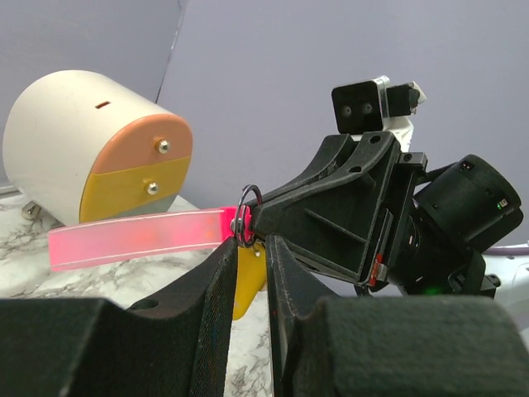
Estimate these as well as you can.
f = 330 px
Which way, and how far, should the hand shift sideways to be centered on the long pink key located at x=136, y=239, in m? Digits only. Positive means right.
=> -0.048
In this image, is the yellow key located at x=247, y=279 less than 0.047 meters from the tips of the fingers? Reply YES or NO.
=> YES
